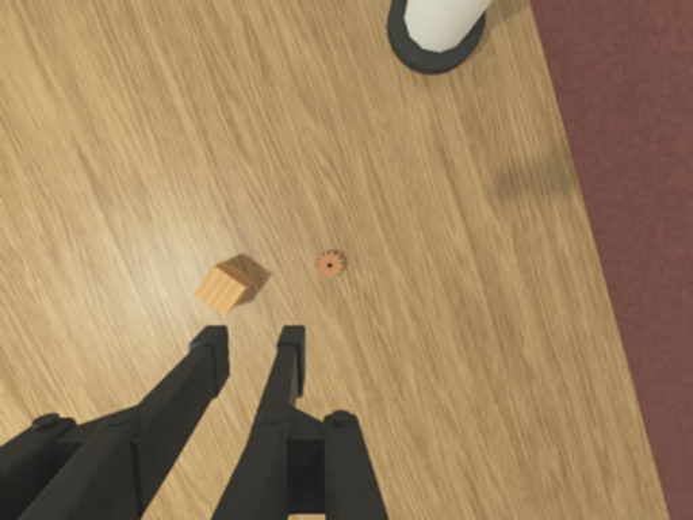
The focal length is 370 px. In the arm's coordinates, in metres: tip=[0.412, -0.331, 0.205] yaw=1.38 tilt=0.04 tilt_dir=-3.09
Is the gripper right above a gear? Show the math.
Gear: at (333, 262)
Going straight down, the gripper lands at: (306, 262)
Gap right in the picture ≈ 0.028 m
Gap up in the picture ≈ 0.001 m
Picture right, in the arm's axes = (cos(yaw), sin(yaw)) = (cos(1.38), sin(1.38)) = (0.190, 0.982)
Picture up, in the arm's axes = (-sin(yaw), cos(yaw)) = (-0.982, 0.190)
Move = gap right * picture right + gap up * picture up = 0.028 * (0.190, 0.982) + 0.001 * (-0.982, 0.190) = (0.004, 0.028) m
Target = tip + move = (0.412, -0.331) + (0.004, 0.028) = (0.416, -0.303) m
Distance to move = sqrt(0.004^2 + 0.028^2) = 0.028 m
Lined up (within 0.02 m)? 0.028 >= 0.02, so no
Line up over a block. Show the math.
Block: at (224, 287)
Going straight down, the gripper lands at: (306, 262)
Gap right in the picture ≈ -0.076 m
Gap up in the picture ≈ -0.020 m
Picture right, in the arm's axes = (cos(yaw), sin(yaw)) = (cos(1.38), sin(1.38)) = (0.190, 0.982)
Picture up, in the arm's axes = (-sin(yaw), cos(yaw)) = (-0.982, 0.190)
Move = gap right * picture right + gap up * picture up = -0.076 * (0.190, 0.982) + (-0.020) * (-0.982, 0.190) = (0.005, -0.078) m
Target = tip + move = (0.412, -0.331) + (0.005, -0.078) = (0.417, -0.409) m
Distance to move = sqrt(0.005^2 + (-0.078)^2) = 0.078 m
Lined up already (within 0.02 m)? 0.078 >= 0.02, so no
